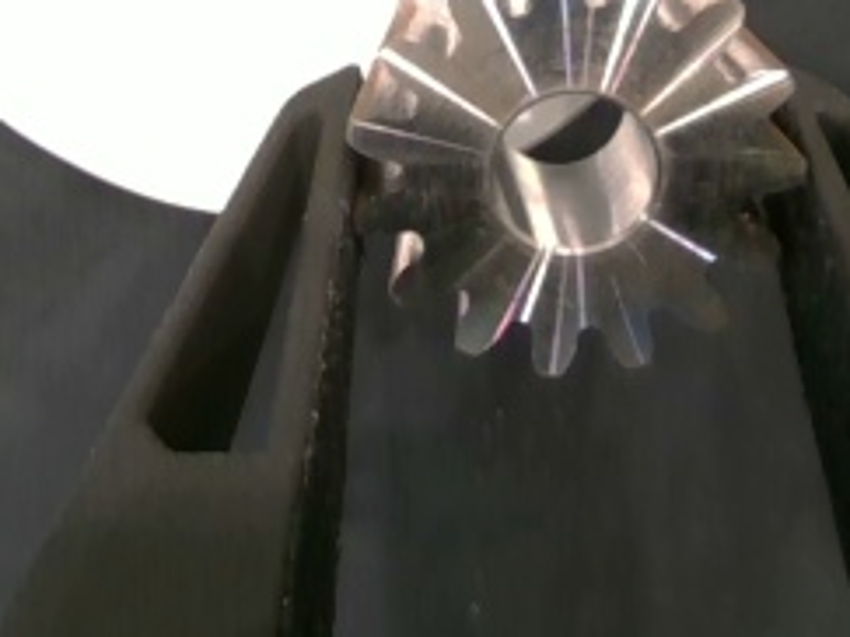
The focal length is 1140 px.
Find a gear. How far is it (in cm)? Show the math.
Location: (571, 89)
Edges: (383, 50), (730, 240)
Apparent span = sqrt((730 - 383)**2 + (240 - 50)**2) = 396 px
Real span ~ 3.6 cm
Distance = focal length * real span / apparent span = 1140 * 3.6 / 396 = 10.4 cm
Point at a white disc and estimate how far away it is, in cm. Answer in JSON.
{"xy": [131, 15], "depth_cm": 17.0}
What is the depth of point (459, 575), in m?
0.193
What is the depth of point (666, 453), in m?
0.185
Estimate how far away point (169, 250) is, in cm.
18.5
